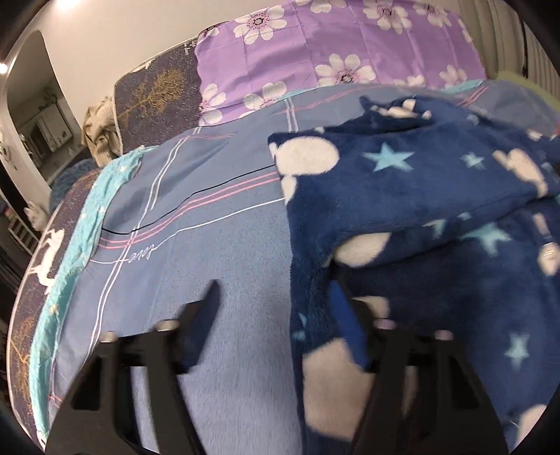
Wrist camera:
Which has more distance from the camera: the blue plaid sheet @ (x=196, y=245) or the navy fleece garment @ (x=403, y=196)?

Of the two, the navy fleece garment @ (x=403, y=196) and the blue plaid sheet @ (x=196, y=245), the farther is the blue plaid sheet.

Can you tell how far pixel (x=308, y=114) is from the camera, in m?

The z-distance from the camera to pixel (x=308, y=114) is 0.44 m.

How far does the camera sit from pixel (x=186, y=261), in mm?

In this image, the depth of pixel (x=186, y=261) is roughly 211 mm.

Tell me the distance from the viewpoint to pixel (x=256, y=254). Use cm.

In camera coordinates, pixel (x=256, y=254) has a depth of 18 cm.

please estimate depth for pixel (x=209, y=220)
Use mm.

Pixel (x=209, y=220) sits 242 mm from the camera.

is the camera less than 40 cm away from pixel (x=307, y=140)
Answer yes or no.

yes

